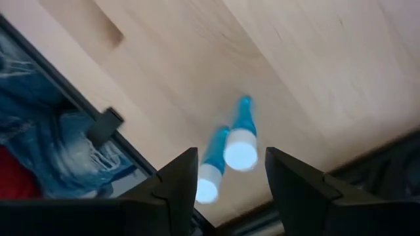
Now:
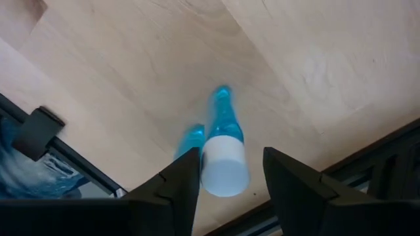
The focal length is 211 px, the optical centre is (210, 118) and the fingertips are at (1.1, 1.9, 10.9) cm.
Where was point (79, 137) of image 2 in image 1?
[134, 132]
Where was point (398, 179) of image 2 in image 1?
[389, 181]
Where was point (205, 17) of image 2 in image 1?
[235, 45]
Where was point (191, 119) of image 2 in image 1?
[219, 121]
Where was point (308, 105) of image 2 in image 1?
[315, 115]
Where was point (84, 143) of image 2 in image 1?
[136, 137]
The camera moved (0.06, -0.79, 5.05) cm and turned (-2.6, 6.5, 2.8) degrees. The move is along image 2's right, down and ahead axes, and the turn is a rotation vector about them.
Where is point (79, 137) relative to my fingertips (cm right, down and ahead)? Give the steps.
Same point in image 1: (134, 132)
Lens distortion: small
Corrected for the turn = (134, 132) rotated by (2.6, -6.5, -2.8) degrees = (107, 127)
Disparity in x = 107 - 79 = 28 px
Pixels from centre = 107 - 210 = -103 px
Depth = (focal length * move right - pixels from centre * move ahead) / disparity = (211 * 0.06 - (-103) * 5.05) / 28 = (12.66 - (-520.15)) / 28 = 532.81 / 28 = 19.0 cm
Right of the camera = (x - centre x) * depth / focal length = (79 - 210) * 19.0 / 211 = -11.8 cm
Down from the camera = (y - centre y) * depth / focal length = (137 - 118) * 19.0 / 211 = 1.7 cm
From the fingertips = (right, down, depth) - fingertips = (-11.8, 1.7, 19.0) - (1.1, 1.9, 10.9) = (-12.9, -0.2, 8.1) cm
Is that point where the fingertips would close? no
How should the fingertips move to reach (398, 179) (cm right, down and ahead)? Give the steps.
Same point in image 1: (389, 181)
Lens distortion: small
Corrected for the turn = (389, 181) rotated by (2.6, -6.5, -2.8) degrees = (352, 159)
Disparity in x = 352 - 398 = -46 px
Pixels from centre = 352 - 210 = 142 px
Depth = (focal length * move right - pixels from centre * move ahead) / disparity = (211 * 0.06 - 142 * 5.05) / (-46) = (12.66 - 717.1) / (-46) = -704.44 / (-46) = 15.3 cm
Right of the camera ~ 13.8 cm
Down from the camera ~ 4.5 cm
From the fingertips = (right, down, depth) - fingertips = (13.8, 4.5, 15.3) - (1.1, 1.9, 10.9) = (12.7, 2.6, 4.4) cm
Is that point where the fingertips would close? no
